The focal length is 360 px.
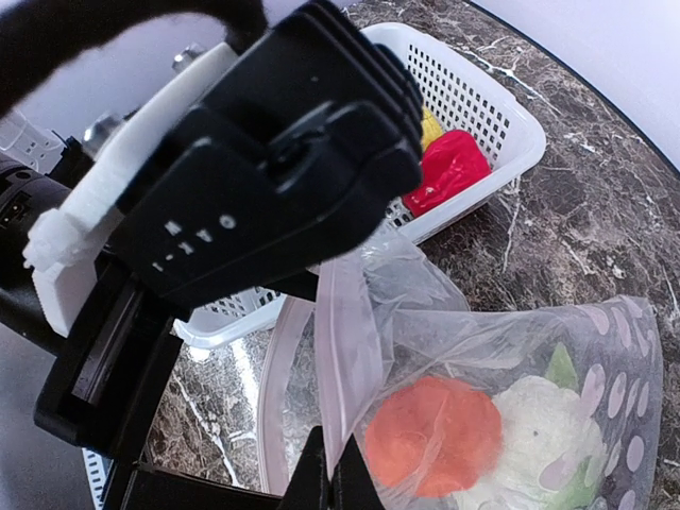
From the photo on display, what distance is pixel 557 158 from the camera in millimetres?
352

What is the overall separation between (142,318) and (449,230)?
315mm

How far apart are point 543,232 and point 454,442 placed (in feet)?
0.770

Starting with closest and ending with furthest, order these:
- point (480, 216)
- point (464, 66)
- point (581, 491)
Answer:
point (581, 491), point (464, 66), point (480, 216)

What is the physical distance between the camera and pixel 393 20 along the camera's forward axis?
1.775 ft

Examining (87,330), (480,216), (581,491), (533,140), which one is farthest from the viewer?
(480,216)

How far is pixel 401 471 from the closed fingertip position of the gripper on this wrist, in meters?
0.134

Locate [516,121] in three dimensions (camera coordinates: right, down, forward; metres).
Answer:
(0.161, -0.116, 0.272)

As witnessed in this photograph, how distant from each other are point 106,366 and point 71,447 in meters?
0.464

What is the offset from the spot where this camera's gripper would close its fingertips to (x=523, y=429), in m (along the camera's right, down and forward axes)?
(0.127, 0.063, 0.105)

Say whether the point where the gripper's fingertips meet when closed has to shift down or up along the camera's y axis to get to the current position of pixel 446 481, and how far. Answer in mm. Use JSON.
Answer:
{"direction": "down", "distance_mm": 89}

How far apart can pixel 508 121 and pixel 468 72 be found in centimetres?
6.4

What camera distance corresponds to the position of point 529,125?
0.854 ft

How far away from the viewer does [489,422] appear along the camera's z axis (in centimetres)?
20.3

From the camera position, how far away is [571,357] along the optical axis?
0.217 metres

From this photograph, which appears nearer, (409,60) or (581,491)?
(581,491)

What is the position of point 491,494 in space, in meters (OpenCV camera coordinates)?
(0.108, 0.160, 0.192)

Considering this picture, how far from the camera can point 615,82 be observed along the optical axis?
1.135 ft

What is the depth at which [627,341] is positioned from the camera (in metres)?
0.225

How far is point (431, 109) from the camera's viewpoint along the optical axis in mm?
387

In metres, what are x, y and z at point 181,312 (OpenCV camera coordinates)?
(-0.045, 0.017, 0.102)

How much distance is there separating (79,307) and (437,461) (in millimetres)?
207

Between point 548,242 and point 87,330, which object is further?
point 548,242

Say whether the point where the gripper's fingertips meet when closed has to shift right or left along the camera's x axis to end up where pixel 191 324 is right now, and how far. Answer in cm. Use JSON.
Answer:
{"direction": "left", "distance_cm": 10.8}

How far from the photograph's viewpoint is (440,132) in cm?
36.2

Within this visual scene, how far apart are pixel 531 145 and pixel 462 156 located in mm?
66

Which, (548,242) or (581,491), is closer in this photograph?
(581,491)
